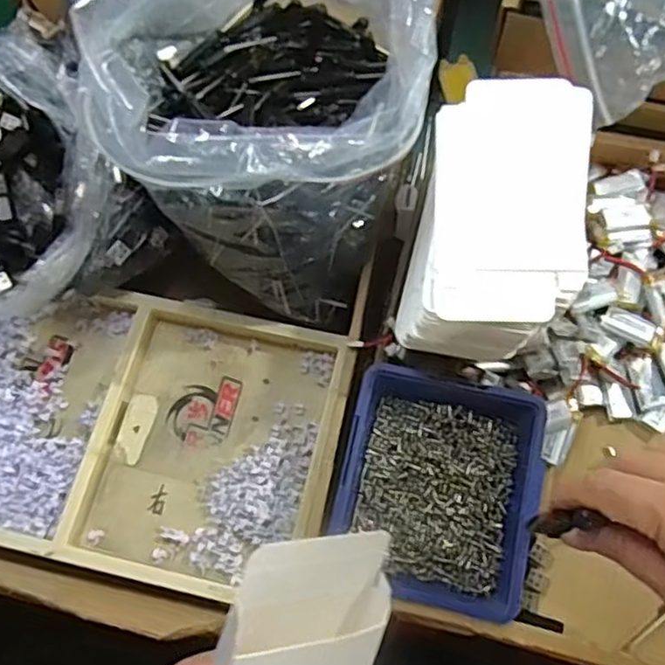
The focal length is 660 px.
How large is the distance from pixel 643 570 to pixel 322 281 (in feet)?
0.902

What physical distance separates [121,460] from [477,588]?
0.873 ft

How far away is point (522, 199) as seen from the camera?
1.347 ft

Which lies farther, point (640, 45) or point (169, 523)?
point (169, 523)

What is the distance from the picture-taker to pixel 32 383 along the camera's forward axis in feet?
1.686

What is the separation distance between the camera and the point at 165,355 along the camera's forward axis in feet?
1.693

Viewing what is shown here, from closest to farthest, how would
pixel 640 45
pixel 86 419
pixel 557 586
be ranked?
pixel 640 45, pixel 557 586, pixel 86 419

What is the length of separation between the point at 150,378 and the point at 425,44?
0.309 meters

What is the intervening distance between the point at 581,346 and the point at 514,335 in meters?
0.092

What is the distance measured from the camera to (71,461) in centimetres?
48.9

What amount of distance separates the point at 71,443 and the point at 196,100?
0.263 meters

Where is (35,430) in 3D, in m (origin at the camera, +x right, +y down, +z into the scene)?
(-0.220, 0.072, 0.501)

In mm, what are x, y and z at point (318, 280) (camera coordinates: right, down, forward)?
(-10, -37, 472)

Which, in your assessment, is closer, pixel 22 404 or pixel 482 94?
pixel 482 94

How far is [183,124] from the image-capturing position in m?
0.377

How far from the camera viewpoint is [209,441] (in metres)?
0.494

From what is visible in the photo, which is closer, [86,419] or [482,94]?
[482,94]

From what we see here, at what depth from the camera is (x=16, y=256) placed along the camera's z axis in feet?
1.717

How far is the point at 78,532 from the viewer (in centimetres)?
47.3

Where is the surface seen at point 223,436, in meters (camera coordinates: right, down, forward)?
(-0.081, 0.077, 0.496)

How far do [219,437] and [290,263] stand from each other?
0.145 metres

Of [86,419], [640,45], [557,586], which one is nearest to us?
[640,45]

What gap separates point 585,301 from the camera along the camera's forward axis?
46.7 centimetres
